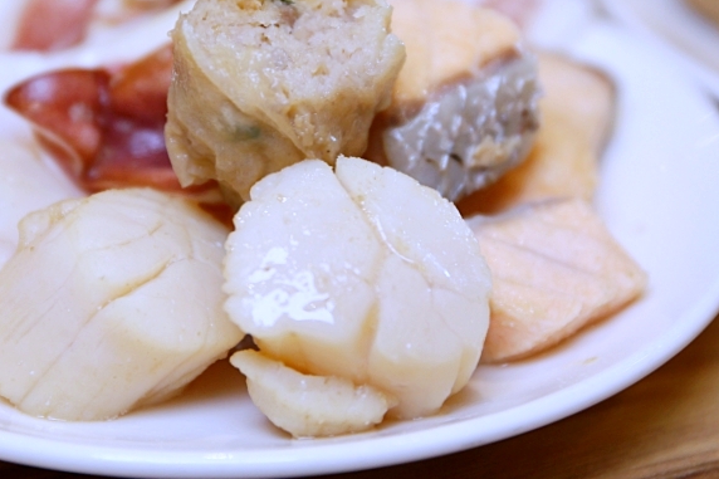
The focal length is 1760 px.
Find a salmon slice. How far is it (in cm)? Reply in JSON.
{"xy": [551, 275], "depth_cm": 25.5}
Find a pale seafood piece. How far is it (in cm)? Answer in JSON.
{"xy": [103, 307], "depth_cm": 23.4}
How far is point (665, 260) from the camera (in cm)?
27.0
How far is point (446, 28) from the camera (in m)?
0.272
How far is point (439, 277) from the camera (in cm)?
23.4
